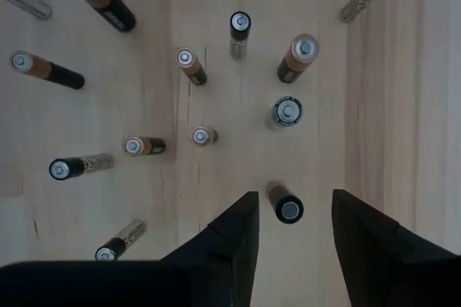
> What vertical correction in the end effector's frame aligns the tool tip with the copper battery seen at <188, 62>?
5.1 cm up.
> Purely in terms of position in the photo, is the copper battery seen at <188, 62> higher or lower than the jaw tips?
Higher.
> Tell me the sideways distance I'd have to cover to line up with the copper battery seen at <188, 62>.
4.6 cm to the left.
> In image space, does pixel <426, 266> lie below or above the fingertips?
Below.
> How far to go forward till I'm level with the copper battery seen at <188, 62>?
4.3 cm.
